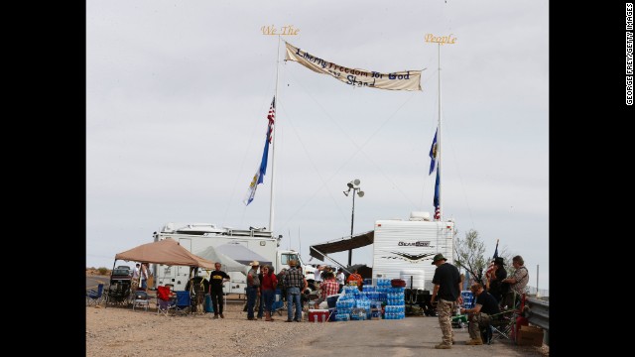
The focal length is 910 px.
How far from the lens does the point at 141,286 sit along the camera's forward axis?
115ft

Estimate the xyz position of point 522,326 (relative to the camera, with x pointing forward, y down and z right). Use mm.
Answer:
(16844, 2747, 3794)

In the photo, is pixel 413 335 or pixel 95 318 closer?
pixel 413 335

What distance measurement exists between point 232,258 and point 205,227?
324cm

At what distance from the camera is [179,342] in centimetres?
1836

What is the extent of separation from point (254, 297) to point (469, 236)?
2699cm

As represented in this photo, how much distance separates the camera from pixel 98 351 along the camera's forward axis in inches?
640

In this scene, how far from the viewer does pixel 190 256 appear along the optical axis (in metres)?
28.3

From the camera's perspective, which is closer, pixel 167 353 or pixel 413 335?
pixel 167 353

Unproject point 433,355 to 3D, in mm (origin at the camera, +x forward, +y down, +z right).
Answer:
(14969, 2915, 1902)

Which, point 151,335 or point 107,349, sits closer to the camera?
point 107,349

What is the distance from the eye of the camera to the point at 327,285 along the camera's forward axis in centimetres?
2805

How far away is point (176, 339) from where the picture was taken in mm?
19047

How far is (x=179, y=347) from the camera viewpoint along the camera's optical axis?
681 inches

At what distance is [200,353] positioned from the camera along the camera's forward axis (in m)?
16.2

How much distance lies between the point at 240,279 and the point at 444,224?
8.74 meters

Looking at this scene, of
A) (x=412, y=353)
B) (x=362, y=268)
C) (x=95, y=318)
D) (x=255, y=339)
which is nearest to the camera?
(x=412, y=353)

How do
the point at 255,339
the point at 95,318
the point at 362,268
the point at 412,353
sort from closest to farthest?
the point at 412,353 < the point at 255,339 < the point at 95,318 < the point at 362,268

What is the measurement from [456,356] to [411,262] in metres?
15.1

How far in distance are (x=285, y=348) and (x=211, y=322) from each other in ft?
27.0

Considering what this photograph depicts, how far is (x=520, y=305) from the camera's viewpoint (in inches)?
685

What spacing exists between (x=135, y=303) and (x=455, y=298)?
52.5ft

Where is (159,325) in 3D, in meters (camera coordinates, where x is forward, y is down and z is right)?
(23.25, 3.77, -4.05)
